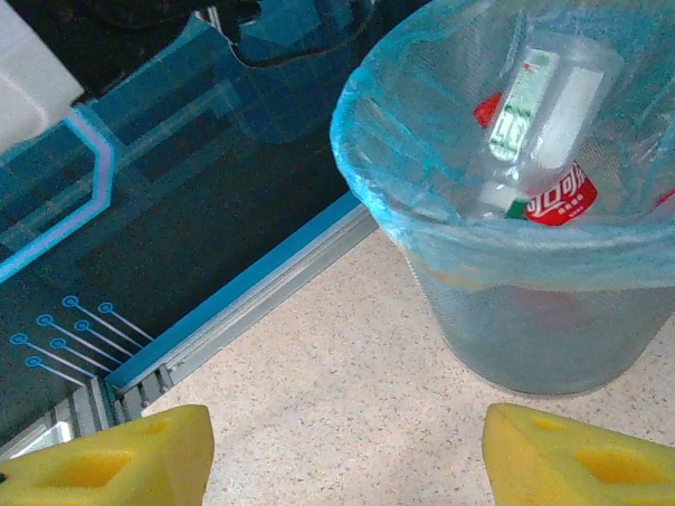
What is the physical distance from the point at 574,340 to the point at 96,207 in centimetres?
48.6

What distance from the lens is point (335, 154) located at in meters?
0.278

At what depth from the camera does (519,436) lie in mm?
75

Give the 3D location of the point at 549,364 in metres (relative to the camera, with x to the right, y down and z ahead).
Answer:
(0.165, 0.087, 0.335)

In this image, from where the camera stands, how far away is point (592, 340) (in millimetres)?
288

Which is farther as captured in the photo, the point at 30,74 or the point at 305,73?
the point at 305,73

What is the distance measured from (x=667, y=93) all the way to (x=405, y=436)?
0.370 metres

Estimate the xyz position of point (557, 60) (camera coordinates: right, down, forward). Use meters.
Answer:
(0.174, -0.153, 0.347)

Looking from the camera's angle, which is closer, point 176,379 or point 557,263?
point 557,263

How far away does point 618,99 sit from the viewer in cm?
35.3

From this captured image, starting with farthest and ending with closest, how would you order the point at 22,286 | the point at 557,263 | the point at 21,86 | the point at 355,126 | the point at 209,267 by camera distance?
the point at 209,267 → the point at 22,286 → the point at 355,126 → the point at 557,263 → the point at 21,86

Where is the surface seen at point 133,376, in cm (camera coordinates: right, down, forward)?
(-29.2, 17.7, 62.0)

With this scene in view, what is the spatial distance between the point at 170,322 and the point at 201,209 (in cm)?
18.9

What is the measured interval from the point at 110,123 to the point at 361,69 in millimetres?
283

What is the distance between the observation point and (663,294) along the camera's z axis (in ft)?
0.808

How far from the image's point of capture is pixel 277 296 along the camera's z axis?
1.988 ft

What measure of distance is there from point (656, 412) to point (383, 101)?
0.362 meters

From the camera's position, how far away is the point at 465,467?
40.4 centimetres

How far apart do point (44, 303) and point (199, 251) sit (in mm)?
191

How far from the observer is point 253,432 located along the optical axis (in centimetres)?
49.2

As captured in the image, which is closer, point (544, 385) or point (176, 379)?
point (544, 385)

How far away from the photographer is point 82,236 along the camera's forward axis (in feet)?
1.637

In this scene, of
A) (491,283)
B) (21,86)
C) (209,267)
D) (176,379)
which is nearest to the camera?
(21,86)
